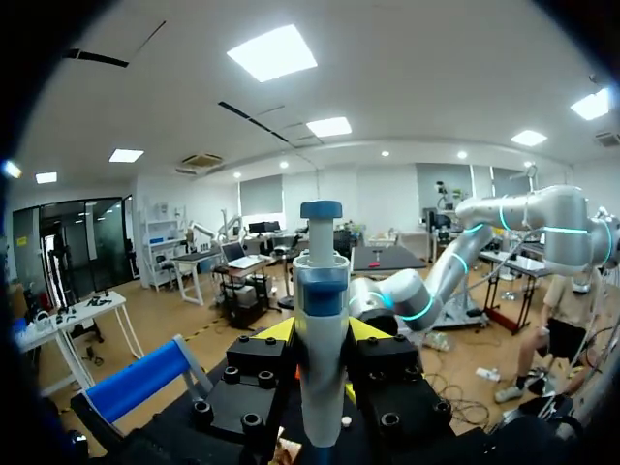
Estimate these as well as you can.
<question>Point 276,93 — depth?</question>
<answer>179 cm</answer>
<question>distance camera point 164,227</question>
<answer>382 cm</answer>
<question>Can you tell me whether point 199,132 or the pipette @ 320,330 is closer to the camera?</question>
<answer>the pipette @ 320,330</answer>
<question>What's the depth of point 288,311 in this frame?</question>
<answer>258 cm</answer>
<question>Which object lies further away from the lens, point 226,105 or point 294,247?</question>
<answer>point 294,247</answer>
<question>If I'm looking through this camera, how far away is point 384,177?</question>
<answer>490 cm</answer>
